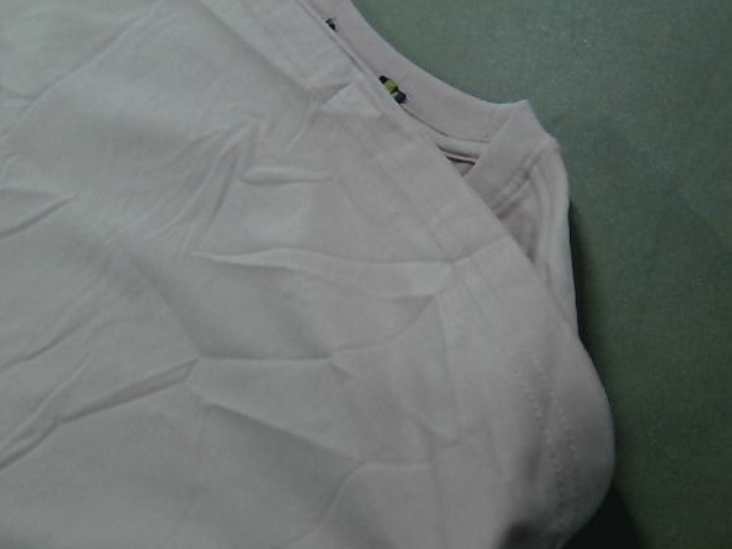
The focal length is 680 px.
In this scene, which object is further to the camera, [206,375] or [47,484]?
[47,484]

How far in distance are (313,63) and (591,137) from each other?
0.12 metres

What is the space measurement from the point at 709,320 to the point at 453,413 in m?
0.09

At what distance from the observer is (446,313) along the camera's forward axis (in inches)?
8.05

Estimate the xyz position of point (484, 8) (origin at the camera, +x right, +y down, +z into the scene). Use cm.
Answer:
(4.7, -10.7, 27.1)

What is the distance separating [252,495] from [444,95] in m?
0.16

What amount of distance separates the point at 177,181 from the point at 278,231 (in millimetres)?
66

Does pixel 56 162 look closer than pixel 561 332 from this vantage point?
No

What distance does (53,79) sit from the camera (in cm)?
36.2

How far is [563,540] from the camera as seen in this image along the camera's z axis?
16.7 cm

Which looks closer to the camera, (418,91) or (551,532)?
(551,532)

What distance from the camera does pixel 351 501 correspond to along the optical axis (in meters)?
0.21

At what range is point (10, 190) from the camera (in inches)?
13.75

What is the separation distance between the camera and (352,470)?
0.688 feet

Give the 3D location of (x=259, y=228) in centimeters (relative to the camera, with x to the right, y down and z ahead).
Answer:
(-4.1, -1.8, 26.5)

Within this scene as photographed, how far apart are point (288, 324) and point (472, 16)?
5.64 inches

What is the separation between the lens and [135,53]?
340 millimetres

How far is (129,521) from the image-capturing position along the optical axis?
0.839 feet

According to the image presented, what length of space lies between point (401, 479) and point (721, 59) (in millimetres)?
175

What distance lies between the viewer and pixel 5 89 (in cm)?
37.7

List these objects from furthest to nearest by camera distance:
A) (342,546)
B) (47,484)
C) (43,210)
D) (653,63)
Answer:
1. (43,210)
2. (47,484)
3. (653,63)
4. (342,546)

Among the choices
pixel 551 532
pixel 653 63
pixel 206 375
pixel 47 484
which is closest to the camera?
pixel 551 532

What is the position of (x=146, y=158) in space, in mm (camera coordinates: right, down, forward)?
(-98, -52, 312)
